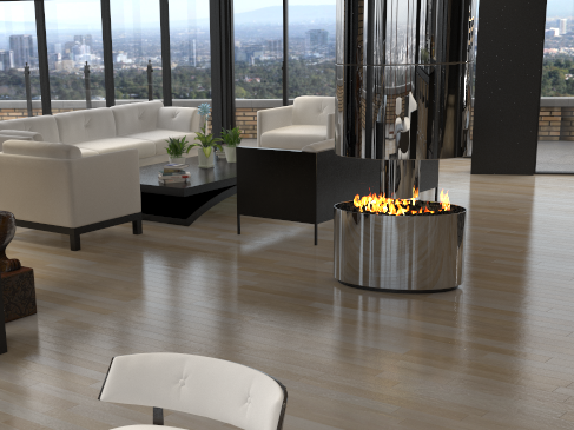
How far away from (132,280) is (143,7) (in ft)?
18.7

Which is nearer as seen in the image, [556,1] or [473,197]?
[473,197]

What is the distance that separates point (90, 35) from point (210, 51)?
2.12 m

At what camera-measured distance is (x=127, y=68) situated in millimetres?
12236

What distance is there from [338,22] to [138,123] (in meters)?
5.32

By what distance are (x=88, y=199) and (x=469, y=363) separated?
3937mm

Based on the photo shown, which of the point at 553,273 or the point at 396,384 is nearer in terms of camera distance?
the point at 396,384

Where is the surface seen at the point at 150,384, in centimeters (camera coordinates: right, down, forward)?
(-49, 62, 373)

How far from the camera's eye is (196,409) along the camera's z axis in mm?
3700

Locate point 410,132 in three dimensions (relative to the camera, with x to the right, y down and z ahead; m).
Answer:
(0.77, -0.51, 6.83)

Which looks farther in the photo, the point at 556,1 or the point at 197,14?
the point at 197,14

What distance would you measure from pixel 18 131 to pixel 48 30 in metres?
1.59

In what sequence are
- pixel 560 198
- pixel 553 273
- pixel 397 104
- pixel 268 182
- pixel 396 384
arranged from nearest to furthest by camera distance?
pixel 396 384 → pixel 397 104 → pixel 553 273 → pixel 268 182 → pixel 560 198

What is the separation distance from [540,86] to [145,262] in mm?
5450

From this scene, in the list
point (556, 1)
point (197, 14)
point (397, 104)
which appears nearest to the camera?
point (397, 104)

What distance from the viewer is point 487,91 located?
460 inches

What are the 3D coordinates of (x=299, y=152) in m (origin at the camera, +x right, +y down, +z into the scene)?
(0.09, -0.49, 8.46)

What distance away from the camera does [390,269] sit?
7028mm

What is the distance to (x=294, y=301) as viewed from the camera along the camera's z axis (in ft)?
22.7

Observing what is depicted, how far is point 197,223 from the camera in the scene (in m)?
9.48

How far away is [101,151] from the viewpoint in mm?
10687

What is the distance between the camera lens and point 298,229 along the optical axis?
916 cm

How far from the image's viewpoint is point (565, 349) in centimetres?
591
